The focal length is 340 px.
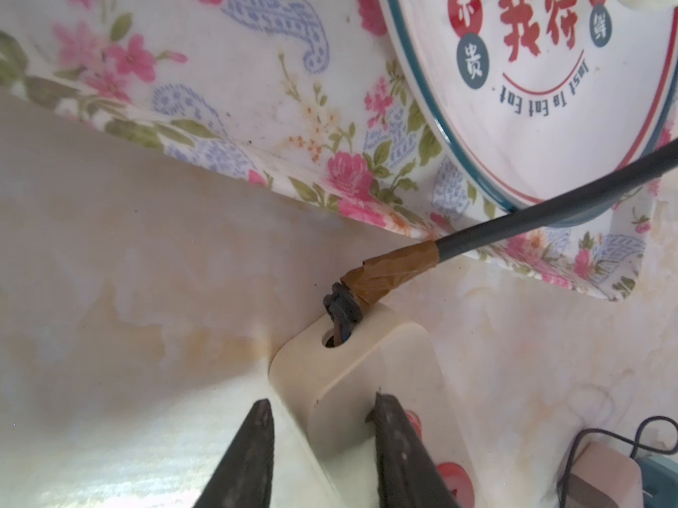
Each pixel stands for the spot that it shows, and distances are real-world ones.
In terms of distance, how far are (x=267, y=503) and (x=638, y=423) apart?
327 millimetres

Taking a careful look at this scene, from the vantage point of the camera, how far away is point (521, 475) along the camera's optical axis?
20.7 centimetres

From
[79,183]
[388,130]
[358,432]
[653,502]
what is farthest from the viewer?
[653,502]

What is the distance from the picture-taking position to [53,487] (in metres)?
0.09

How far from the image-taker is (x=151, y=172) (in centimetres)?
8.5

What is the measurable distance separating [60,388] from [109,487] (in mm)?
31

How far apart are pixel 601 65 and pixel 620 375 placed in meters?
0.20

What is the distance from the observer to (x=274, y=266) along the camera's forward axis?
10.8 cm

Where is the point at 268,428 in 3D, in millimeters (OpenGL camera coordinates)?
(-18, -42, -90)

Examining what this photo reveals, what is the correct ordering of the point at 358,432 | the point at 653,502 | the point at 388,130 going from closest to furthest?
the point at 358,432
the point at 388,130
the point at 653,502

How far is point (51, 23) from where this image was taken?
0.07m

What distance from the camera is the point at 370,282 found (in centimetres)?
10.8

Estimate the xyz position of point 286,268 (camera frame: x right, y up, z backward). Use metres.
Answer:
(-0.017, -0.004, -0.110)

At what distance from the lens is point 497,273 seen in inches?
6.71

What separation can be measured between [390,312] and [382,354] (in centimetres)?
1.2

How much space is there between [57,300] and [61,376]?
18 mm

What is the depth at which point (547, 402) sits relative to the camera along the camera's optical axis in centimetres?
21.2

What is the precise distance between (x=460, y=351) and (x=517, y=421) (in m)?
0.07

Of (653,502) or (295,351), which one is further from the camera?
(653,502)

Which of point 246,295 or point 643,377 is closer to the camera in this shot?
point 246,295

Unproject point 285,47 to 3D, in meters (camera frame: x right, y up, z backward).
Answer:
(-0.016, 0.057, -0.095)

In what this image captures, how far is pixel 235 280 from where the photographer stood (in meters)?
0.10

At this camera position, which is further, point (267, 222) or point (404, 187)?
point (404, 187)
